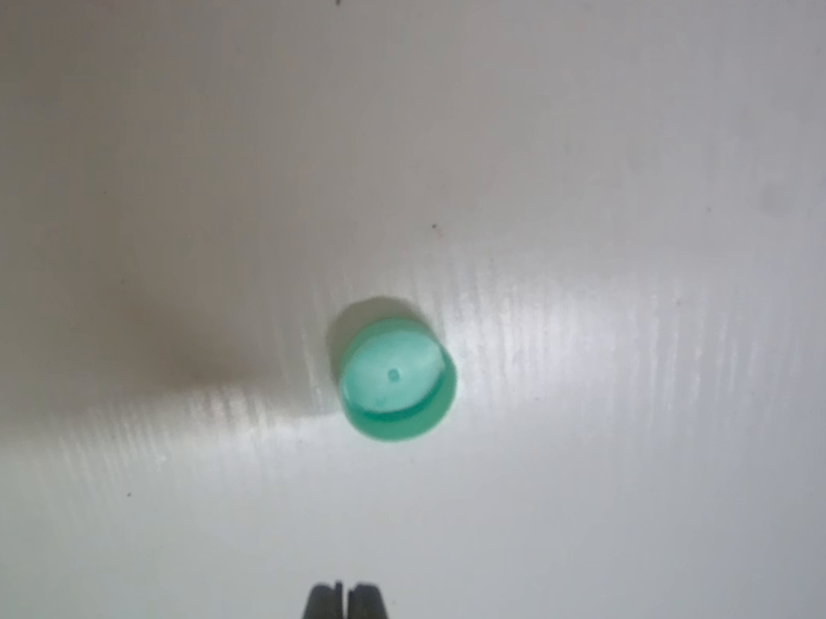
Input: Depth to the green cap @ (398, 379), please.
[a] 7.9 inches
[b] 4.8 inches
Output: [b] 4.8 inches
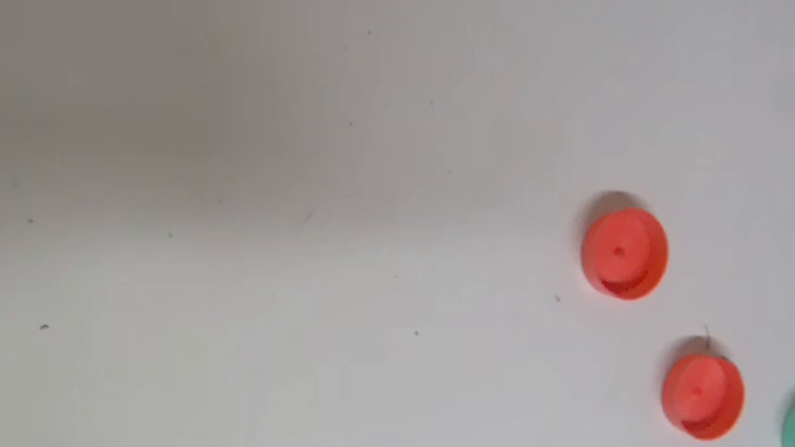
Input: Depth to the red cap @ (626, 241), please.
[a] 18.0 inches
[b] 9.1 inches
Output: [b] 9.1 inches
